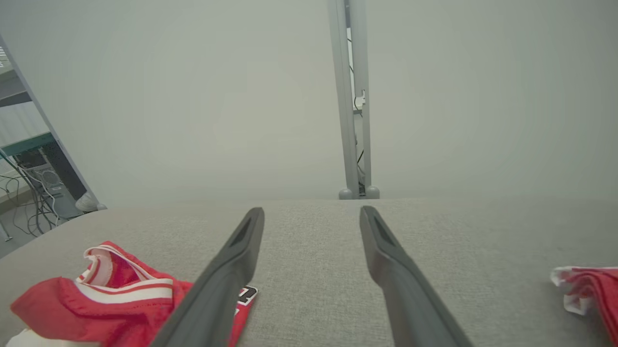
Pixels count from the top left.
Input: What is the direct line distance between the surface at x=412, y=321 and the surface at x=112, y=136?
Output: 98.8 cm
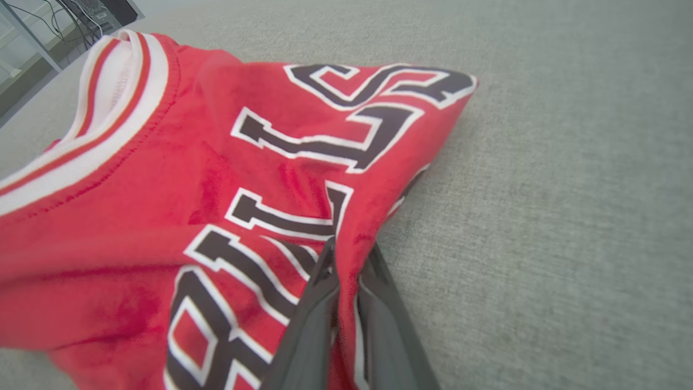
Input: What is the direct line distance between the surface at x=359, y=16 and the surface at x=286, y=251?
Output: 18.1 cm
